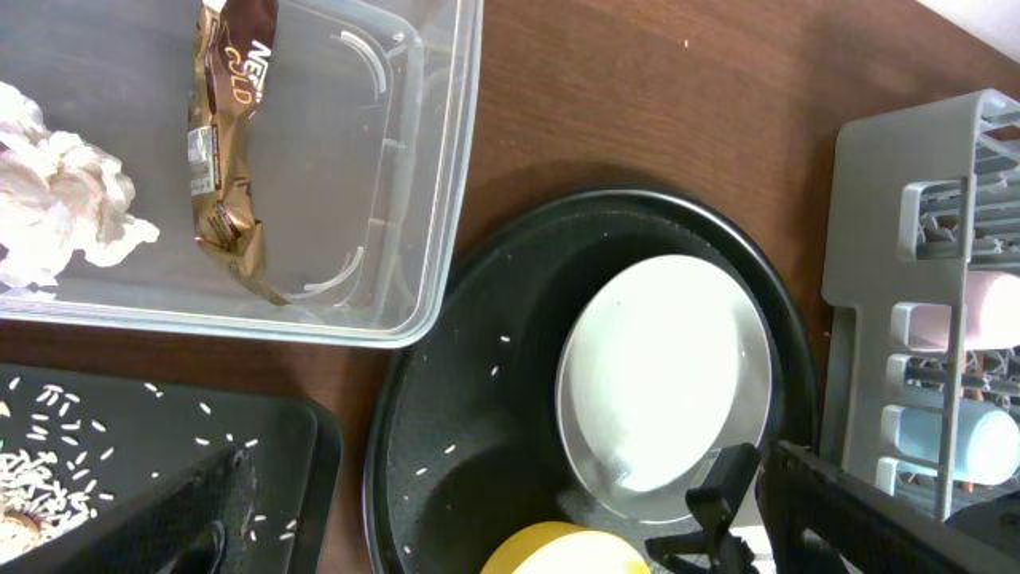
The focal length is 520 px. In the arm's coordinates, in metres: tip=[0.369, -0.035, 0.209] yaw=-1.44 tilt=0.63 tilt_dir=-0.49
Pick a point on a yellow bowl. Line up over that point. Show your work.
Yellow bowl: pixel (553, 547)
Where the gripper would land: (360, 359)
Error right in the picture ≈ 0.104 m
Error up in the picture ≈ -0.105 m
Picture right, in the arm's axes = (cos(yaw), sin(yaw)) = (cos(-1.44), sin(-1.44)) = (0.130, -0.991)
Picture up, in the arm's axes = (-sin(yaw), cos(yaw)) = (0.991, 0.130)
Move = error right × picture right + error up × picture up = 0.104 × (0.130, -0.991) + (-0.105) × (0.991, 0.130) = (-0.091, -0.117) m
Target = tip + move = (0.369, -0.035) + (-0.091, -0.117) = (0.278, -0.152) m
Length of the move = √((-0.091)² + (-0.117)²) = 0.148 m
Lined up before moving (within 0.02 m)? 0.148 ≥ 0.02, so no
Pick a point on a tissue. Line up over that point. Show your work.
Tissue: pixel (66, 185)
Where the gripper would land: (360, 359)
Error right in the picture ≈ -0.124 m
Error up in the picture ≈ 0.078 m
Picture right, in the arm's axes = (cos(yaw), sin(yaw)) = (cos(-1.44), sin(-1.44)) = (0.130, -0.991)
Picture up, in the arm's axes = (-sin(yaw), cos(yaw)) = (0.991, 0.130)
Move = error right × picture right + error up × picture up = -0.124 × (0.130, -0.991) + 0.078 × (0.991, 0.130) = (0.061, 0.133) m
Target = tip + move = (0.369, -0.035) + (0.061, 0.133) = (0.430, 0.098) m
Length of the move = √(0.061² + 0.133²) = 0.146 m
Lined up before moving (within 0.02 m)? 0.146 ≥ 0.02, so no
